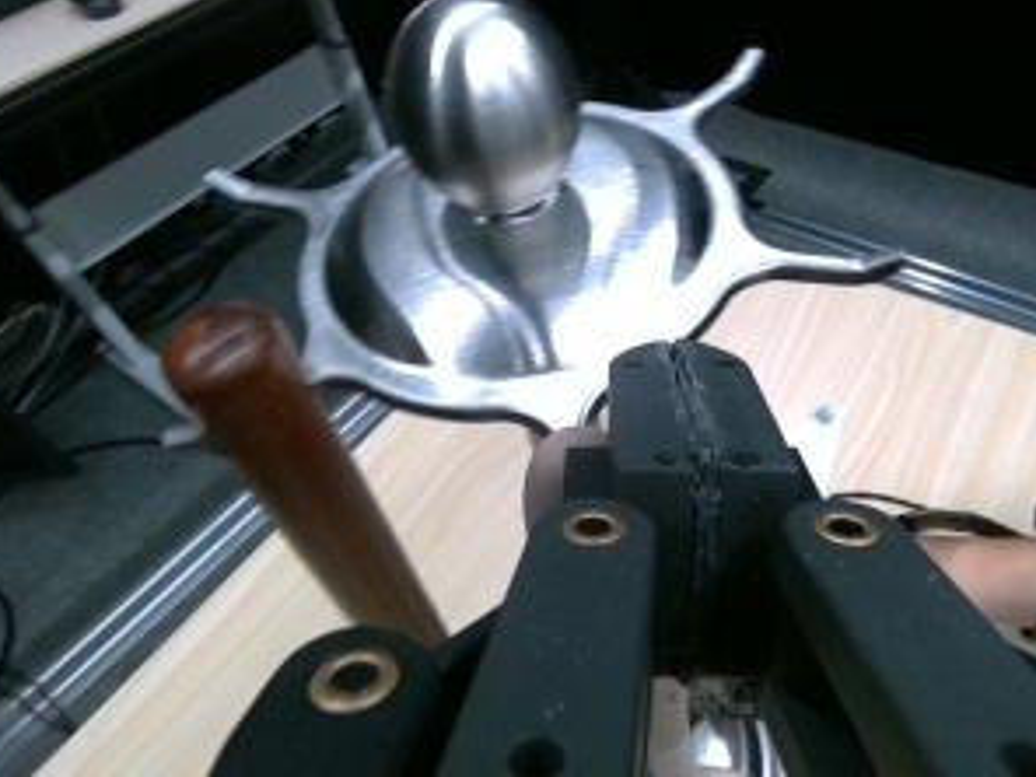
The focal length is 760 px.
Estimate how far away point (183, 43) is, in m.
1.070
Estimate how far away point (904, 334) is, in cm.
62.5
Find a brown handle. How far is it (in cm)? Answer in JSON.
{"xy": [232, 362], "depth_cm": 9.9}
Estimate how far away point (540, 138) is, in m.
0.118
